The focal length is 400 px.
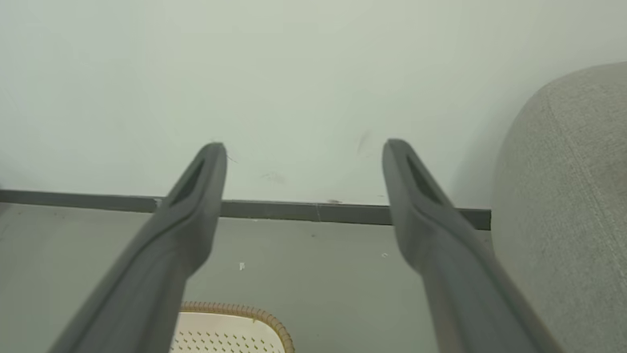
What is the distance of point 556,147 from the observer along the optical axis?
14.07 inches

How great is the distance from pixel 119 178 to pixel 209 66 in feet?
1.30

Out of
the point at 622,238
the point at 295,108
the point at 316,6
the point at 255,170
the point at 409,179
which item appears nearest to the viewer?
the point at 409,179

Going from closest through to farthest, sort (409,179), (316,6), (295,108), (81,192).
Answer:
(409,179) < (316,6) < (295,108) < (81,192)

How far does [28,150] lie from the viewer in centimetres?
84.9

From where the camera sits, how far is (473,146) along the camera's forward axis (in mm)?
592

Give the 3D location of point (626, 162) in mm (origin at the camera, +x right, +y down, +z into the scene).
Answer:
(225, -10, 297)

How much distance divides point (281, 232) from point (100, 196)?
45.0 centimetres

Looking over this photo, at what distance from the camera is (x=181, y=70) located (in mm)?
611

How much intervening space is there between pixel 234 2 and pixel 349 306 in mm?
480

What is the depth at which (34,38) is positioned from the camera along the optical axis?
0.63 metres

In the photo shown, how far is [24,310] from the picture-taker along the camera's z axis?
72.4 cm

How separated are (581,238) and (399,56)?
311 mm

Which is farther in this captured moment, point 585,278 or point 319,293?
point 319,293

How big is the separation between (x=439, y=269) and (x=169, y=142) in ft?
2.35

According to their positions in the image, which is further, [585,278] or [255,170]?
[255,170]

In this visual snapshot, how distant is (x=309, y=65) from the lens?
1.827 ft

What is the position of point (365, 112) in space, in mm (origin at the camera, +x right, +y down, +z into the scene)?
(78, -96, 591)

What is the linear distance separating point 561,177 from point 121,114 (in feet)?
2.22

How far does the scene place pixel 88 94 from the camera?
693 mm

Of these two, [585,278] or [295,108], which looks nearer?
[585,278]

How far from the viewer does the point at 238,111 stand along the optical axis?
64.4 centimetres

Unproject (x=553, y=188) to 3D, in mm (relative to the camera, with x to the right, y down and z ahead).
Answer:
(199, 9, 344)
